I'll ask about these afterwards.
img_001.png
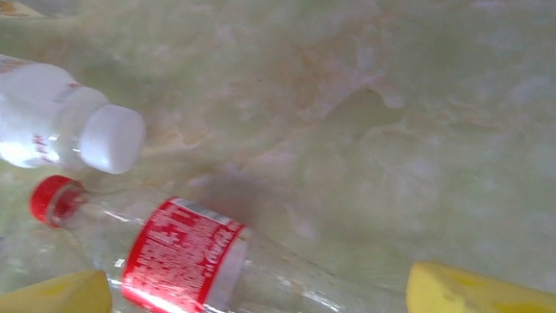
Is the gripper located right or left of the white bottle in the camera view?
right
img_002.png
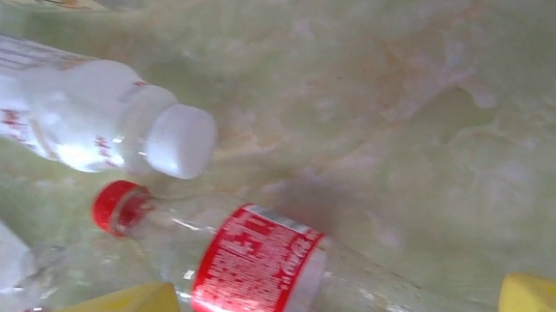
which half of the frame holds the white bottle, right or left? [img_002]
left
